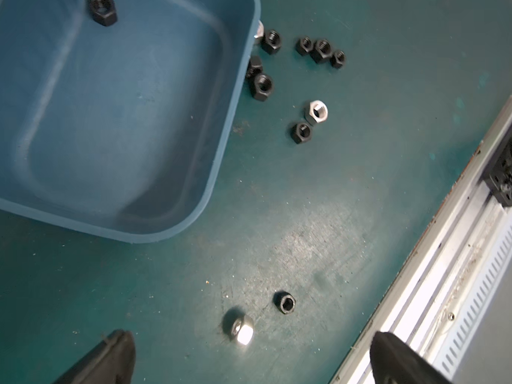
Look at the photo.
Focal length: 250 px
1. Are the gripper fingertips closer than 9.9cm to the shiny silver nut seen at <238, 327>? Return a boolean.
False
2. Find the offset of the single black hexagonal nut seen at <101, 8> from the fingertip point, expressed in the gripper frame. I need it in centimeters.
13.8 left, 13.3 up and 21.9 forward
3. Do you know how far the fingertips are from the lone black nut seen at <283, 301>, in centimeters? Number only.
17.8
